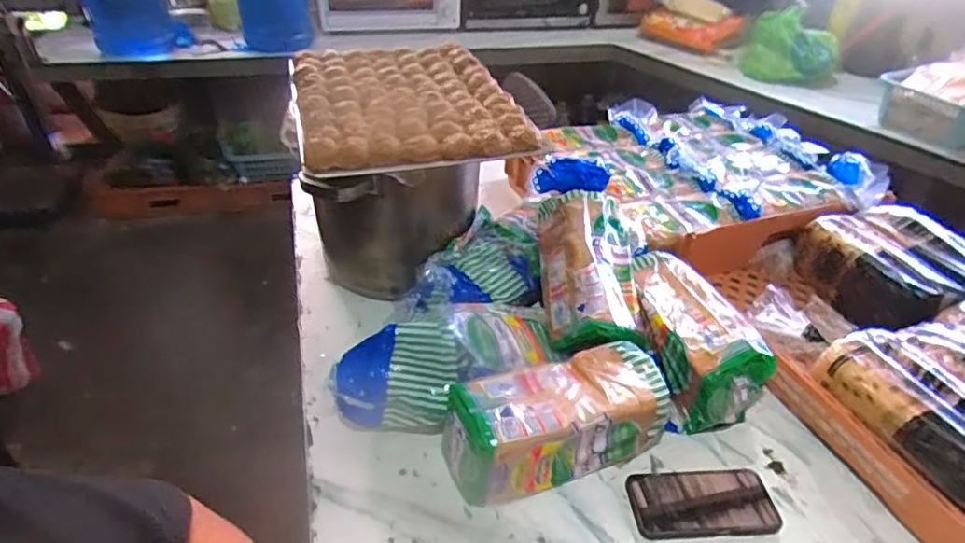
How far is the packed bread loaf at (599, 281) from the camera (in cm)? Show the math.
Edge pixels: (585, 191), (596, 345)
Actual size ≈ 23.3 cm
Apparent size = sqrt((596 - 585)^2 + (345 - 191)^2) = 154 px
Focal length ≈ 570 px
Distance = focal length * actual size / apparent size = 570 * 23.3 / 154 = 86.2 cm
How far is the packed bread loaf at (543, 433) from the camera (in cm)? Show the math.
Edge pixels: (442, 455), (670, 393)
Actual size ≈ 29.4 cm
Apparent size = sqrt((670 - 442)^2 + (455 - 393)^2) = 236 px
Distance = focal length * actual size / apparent size = 570 * 29.4 / 236 = 71.0 cm
